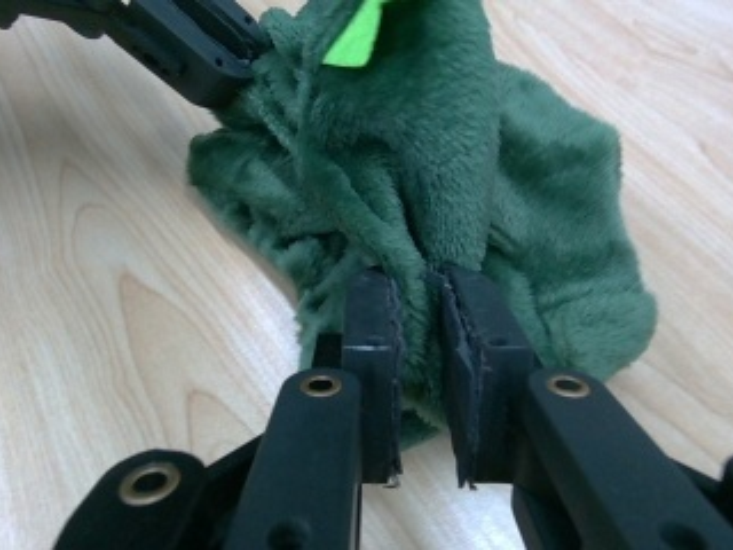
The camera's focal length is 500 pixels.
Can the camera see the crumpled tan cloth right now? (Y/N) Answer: N
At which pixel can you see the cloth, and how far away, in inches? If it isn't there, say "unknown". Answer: x=450, y=147, 4 inches
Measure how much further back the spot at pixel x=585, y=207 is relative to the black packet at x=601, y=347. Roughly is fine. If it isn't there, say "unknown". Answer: unknown
